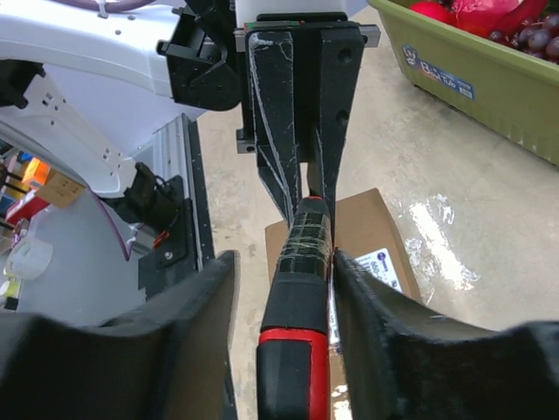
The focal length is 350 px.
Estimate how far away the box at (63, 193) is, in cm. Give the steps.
True size ≈ 7.8 cm
Edges: (45, 182), (74, 199)
Size in pixels = √((74 - 45)² + (199 - 182)²) = 34 px
Depth = focal length × true size / size in pixels = 350 × 7.8 / 34 = 80.3 cm
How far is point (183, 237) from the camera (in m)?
0.618
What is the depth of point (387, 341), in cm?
6.9
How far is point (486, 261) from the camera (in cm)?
38.2
